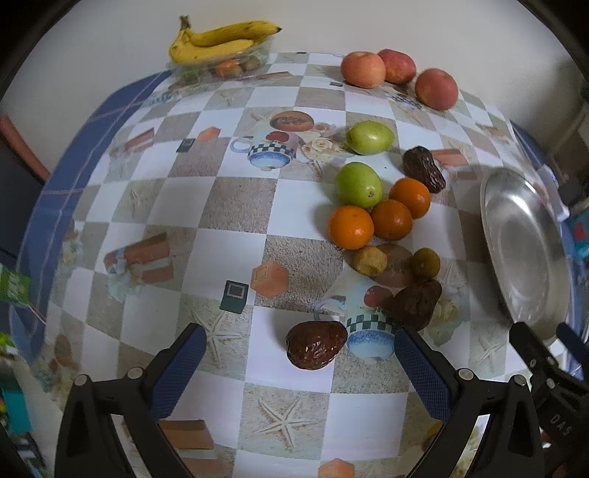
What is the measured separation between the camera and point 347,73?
251 mm

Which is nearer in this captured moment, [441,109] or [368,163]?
[368,163]

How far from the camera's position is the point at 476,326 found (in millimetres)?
161

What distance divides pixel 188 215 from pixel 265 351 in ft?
0.472

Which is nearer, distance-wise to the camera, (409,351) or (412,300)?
(409,351)

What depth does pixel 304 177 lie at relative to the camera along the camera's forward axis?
21.1cm

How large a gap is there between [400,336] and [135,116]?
0.483 metres

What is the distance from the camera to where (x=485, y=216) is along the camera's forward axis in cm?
16.3

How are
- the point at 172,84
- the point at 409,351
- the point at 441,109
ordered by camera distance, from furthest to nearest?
1. the point at 172,84
2. the point at 441,109
3. the point at 409,351

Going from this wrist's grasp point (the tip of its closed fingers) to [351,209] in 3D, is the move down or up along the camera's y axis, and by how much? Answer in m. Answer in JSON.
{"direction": "up", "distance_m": 0.072}

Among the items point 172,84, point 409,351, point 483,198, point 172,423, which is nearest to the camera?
point 409,351

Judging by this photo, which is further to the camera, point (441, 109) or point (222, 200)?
point (441, 109)

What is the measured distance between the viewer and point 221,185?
209 millimetres

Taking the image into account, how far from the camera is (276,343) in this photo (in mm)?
161

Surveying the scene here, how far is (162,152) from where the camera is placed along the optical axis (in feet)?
0.749

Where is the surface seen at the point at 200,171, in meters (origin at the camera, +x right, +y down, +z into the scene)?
(-0.106, -0.095, 0.216)

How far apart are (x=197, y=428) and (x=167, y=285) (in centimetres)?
12.6

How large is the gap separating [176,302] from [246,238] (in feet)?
0.273

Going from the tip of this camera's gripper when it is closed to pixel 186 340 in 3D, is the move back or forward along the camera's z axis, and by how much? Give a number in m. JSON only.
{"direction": "back", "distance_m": 0.044}

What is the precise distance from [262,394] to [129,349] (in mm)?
132

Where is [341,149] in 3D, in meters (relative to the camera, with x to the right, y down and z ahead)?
(0.047, -0.119, 0.223)

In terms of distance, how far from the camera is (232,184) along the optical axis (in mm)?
209

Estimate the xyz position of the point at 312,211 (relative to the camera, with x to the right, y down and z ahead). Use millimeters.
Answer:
(13, -42, 198)

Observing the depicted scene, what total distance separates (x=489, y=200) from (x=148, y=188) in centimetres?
41.2

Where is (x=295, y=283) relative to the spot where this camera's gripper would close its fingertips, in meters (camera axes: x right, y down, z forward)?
(-0.002, -0.015, 0.046)

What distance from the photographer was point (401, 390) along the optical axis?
14.7 centimetres

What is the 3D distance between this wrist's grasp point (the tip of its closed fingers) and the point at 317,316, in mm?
41
